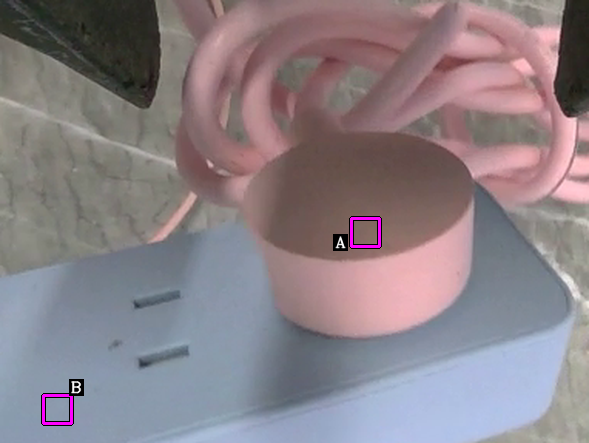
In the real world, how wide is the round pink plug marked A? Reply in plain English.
3.2 cm wide.
